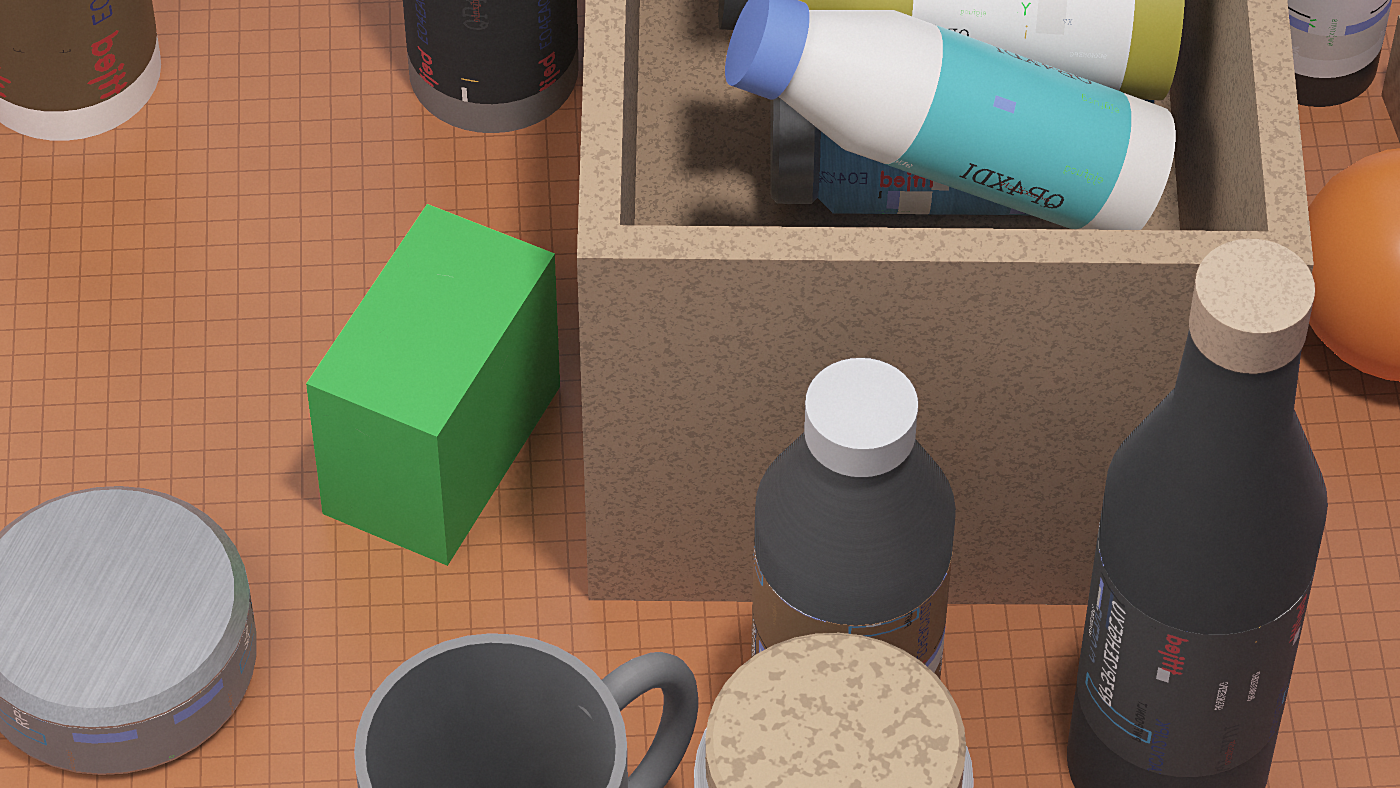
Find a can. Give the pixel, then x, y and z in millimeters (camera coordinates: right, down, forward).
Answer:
(120,630), at (-170, 69, 1208)

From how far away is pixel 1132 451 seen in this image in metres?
1.101

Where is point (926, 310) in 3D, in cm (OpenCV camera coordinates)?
(6.2, -2.3, 113.7)

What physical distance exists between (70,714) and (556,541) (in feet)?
0.540

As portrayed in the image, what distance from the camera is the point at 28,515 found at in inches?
48.50

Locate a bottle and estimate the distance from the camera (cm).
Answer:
(1206,547), 108.8 cm

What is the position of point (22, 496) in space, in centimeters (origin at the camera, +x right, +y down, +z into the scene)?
(-21.0, 3.2, 127.8)

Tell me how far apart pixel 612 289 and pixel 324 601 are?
0.180m

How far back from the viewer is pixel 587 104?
3.776ft

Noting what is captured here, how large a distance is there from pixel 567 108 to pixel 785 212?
0.281 feet

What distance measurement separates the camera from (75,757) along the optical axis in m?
1.208

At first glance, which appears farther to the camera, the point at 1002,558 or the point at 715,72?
the point at 715,72

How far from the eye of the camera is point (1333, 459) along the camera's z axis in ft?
4.227

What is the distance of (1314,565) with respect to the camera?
1.119 meters

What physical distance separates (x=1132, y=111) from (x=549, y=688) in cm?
25.4

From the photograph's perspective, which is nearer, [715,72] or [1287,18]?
[1287,18]

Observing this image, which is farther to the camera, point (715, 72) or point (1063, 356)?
point (715, 72)

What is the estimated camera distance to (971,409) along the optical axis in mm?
1174

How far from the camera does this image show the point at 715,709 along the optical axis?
1.100 m
